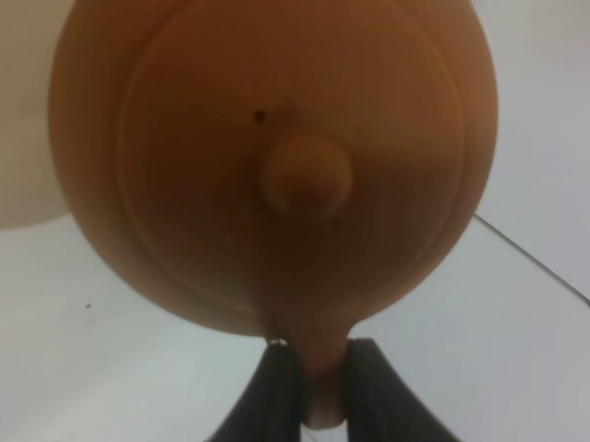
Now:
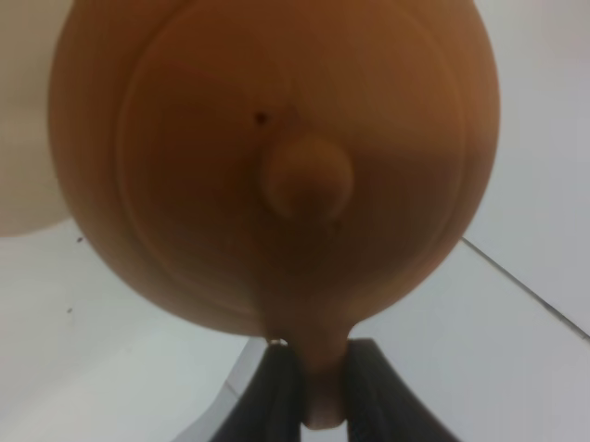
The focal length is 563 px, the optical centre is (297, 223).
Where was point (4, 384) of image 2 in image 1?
[24, 379]
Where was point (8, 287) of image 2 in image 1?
[22, 280]
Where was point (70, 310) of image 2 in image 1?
[87, 307]
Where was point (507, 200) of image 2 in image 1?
[547, 191]
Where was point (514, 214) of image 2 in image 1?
[554, 206]
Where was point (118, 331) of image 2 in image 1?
[140, 327]
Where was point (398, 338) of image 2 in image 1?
[432, 338]
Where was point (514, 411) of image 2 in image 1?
[556, 415]
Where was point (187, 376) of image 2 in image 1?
[217, 374]
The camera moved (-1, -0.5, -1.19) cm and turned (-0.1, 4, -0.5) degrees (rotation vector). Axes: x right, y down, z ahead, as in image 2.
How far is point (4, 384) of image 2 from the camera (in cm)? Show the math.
Same point in image 1: (24, 379)
Lens distortion: small
With the camera's turn undone = (24, 379) rotated by (0.1, -4, 0.5) degrees = (-28, 381)
Shift in x = -28 − 4 = -32 px
Pixels from centre = -28 − 297 = -325 px
Depth = (focal length × move right − pixels from centre × move ahead) / shift = (563 × (-1) − (-325) × (-1.19)) / (-32) = (-563 − 386.75) / (-32) = -949.75 / (-32) = 29.7 cm
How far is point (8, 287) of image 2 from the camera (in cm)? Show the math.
Same point in image 1: (22, 280)
Lens distortion: small
With the camera's turn undone = (22, 280) rotated by (0.1, -4, 0.5) degrees = (-29, 278)
Shift in x = -29 − 8 = -37 px
Pixels from centre = -29 − 297 = -326 px
Depth = (focal length × move right − pixels from centre × move ahead) / shift = (563 × (-1) − (-326) × (-1.19)) / (-37) = (-563 − 387.94) / (-37) = -950.94 / (-37) = 25.7 cm
